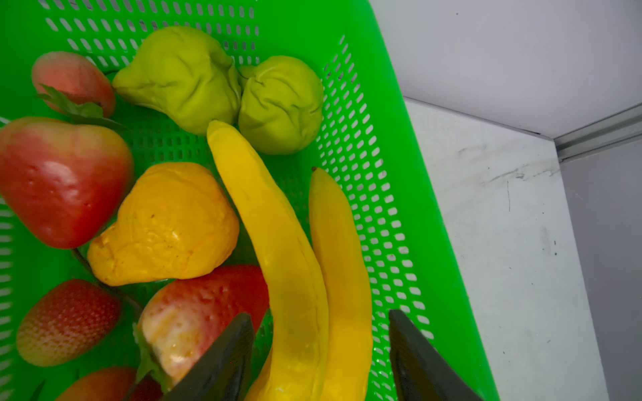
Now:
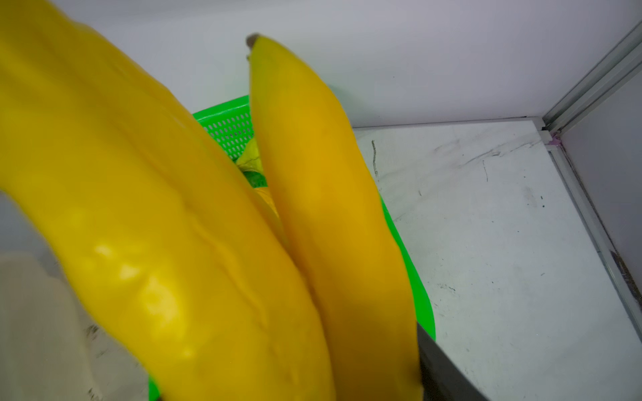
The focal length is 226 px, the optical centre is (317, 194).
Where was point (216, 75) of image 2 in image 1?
out of view
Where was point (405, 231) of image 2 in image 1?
hidden
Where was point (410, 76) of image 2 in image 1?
[483, 22]
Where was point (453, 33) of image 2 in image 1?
out of view
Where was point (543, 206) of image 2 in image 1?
[555, 253]
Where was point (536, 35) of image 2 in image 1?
out of view
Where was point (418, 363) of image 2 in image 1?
on the gripper
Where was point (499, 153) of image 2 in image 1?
[522, 176]
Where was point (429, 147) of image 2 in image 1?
[454, 147]
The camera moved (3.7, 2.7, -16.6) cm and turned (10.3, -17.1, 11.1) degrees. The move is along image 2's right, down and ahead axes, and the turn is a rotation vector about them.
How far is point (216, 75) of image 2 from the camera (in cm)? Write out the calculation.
Same point in image 1: out of view, so can't triangulate
Depth ≈ 33.9 cm
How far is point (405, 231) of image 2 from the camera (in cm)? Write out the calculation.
Same point in image 1: hidden, so can't triangulate
Depth ≈ 33.1 cm
